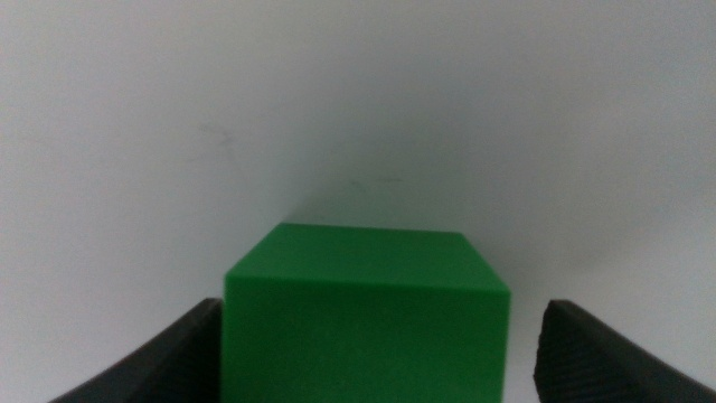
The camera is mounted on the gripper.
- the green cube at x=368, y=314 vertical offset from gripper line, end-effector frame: up 0.02 m
